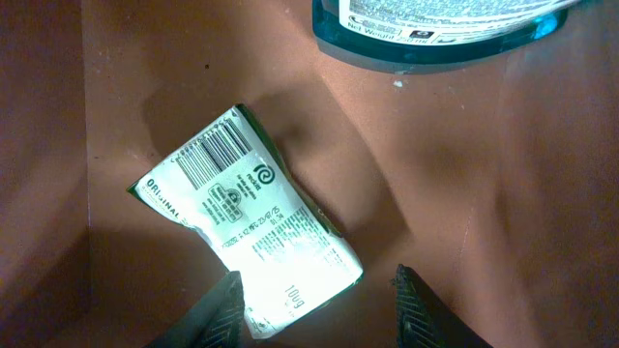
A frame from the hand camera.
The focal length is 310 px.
**Question:** The point at (572, 72) is how far from the camera?
**Answer:** 9.3 centimetres

**Question:** the depth at the point at (132, 276)?
**Answer:** 16.6 centimetres

**Question:** Is the gap between the camera and the point at (250, 42) smaller than 31 centimetres?
**Answer:** yep

**Question:** i need the depth for the point at (156, 43)
**Answer:** 14.2 centimetres

**Question:** how far apart the point at (166, 40) and the point at (572, 72)
**Answer:** 15.4 centimetres

**Question:** In this picture, how far from the camera is the point at (187, 304)?
**Answer:** 16.6 centimetres

**Question:** distance camera the point at (320, 172)
**Answer:** 14.7 centimetres

